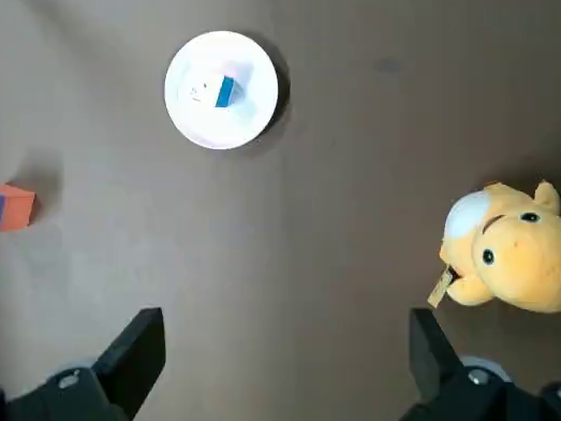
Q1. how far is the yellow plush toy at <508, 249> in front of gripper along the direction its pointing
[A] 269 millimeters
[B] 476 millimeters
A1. [A] 269 millimeters

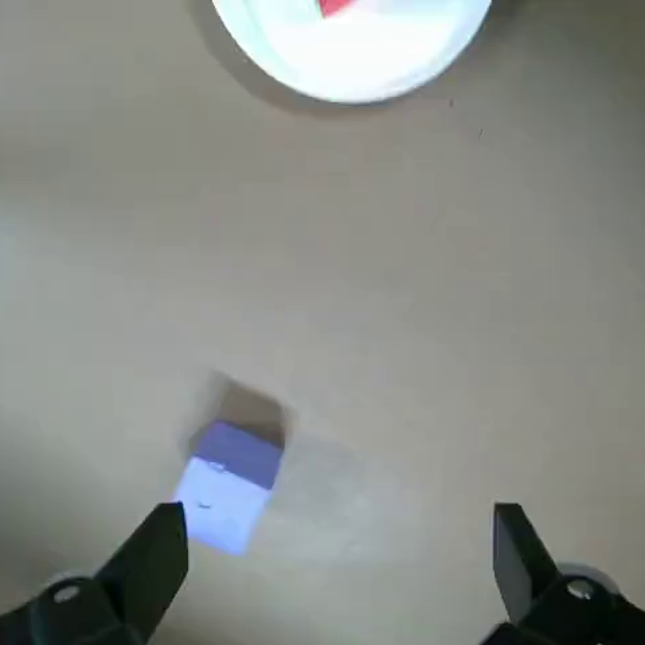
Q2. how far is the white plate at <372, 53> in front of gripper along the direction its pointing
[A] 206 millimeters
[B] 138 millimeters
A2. [A] 206 millimeters

